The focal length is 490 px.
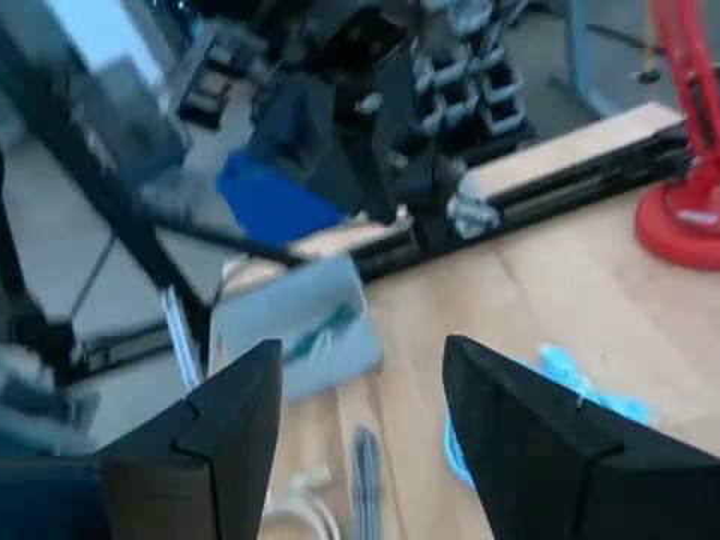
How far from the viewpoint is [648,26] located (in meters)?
2.85

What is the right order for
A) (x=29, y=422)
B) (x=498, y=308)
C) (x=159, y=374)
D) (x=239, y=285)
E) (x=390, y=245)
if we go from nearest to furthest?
(x=498, y=308)
(x=390, y=245)
(x=239, y=285)
(x=29, y=422)
(x=159, y=374)

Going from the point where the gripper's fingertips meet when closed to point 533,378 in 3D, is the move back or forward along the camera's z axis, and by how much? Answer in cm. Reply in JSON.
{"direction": "back", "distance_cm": 2.5}

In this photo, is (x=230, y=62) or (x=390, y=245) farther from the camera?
(x=390, y=245)

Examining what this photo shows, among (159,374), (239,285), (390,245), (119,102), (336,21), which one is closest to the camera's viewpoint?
(336,21)

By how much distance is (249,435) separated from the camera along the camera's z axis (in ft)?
0.24

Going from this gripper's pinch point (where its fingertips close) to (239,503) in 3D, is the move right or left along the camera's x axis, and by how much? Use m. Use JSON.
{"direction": "left", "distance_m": 0.018}

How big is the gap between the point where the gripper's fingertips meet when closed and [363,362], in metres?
0.46

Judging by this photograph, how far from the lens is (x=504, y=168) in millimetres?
775

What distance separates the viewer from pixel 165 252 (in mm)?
621

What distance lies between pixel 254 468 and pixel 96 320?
289.7 cm

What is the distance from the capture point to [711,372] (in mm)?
446

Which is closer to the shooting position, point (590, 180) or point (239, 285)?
point (590, 180)

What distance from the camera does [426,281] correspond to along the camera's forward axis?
2.151 feet

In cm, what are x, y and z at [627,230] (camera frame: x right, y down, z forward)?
(31.6, -4.7, 60.5)

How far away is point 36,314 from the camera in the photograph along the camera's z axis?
673mm

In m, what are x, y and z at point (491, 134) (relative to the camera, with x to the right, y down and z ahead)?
(0.596, -0.624, 2.293)

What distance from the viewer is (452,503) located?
1.406ft

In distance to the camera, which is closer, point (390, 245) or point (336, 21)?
point (336, 21)

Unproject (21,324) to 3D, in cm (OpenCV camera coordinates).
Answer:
(-48.8, 7.9, 65.1)

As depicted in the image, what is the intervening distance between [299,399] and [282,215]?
1858 millimetres

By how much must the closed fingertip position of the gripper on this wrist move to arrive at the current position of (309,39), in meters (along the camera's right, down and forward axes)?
(-0.032, -0.161, 0.188)

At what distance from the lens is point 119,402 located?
1.89 m

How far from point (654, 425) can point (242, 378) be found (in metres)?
0.45

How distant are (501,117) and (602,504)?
2.42 m

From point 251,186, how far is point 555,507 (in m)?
2.31

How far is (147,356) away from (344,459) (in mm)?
395
